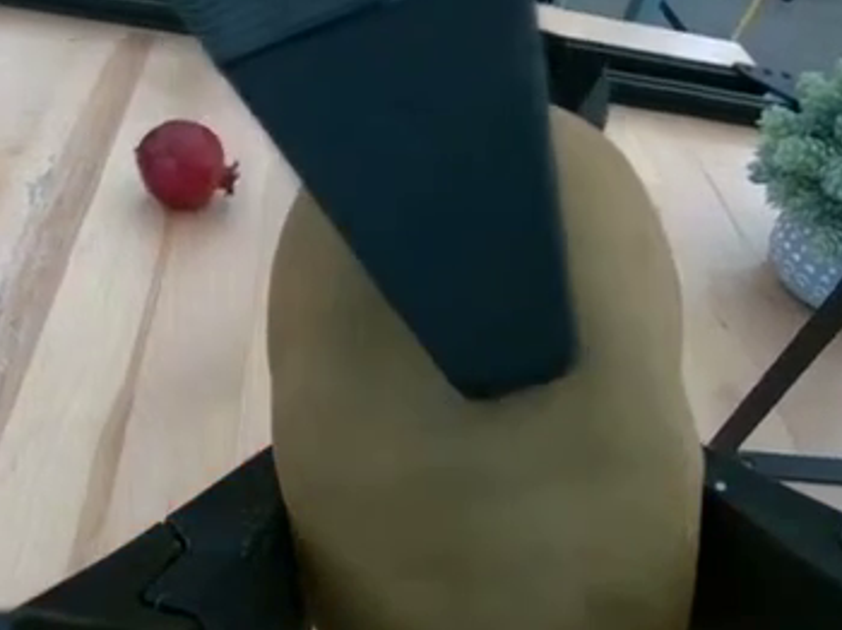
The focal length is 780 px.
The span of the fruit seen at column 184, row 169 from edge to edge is 4.6 centimeters.
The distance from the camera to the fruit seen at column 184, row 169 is 42.1 centimeters.
